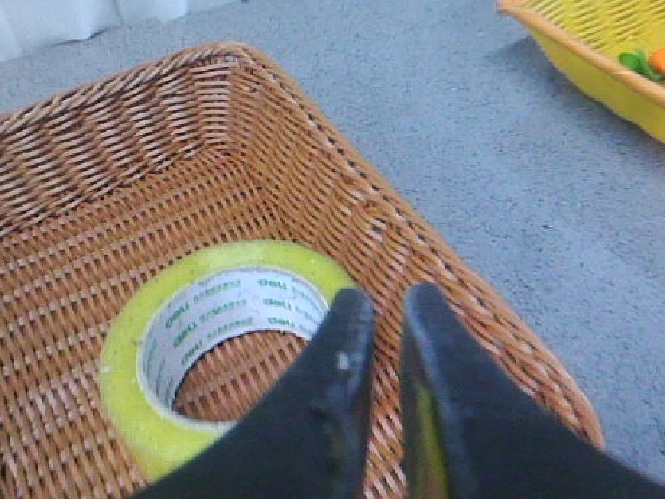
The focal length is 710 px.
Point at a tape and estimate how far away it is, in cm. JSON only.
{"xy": [227, 291], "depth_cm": 32.6}
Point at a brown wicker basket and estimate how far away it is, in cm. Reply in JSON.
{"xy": [59, 201], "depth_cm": 42.3}
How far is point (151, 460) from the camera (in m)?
0.262
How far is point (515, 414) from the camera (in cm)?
7.3
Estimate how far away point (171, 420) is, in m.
0.267
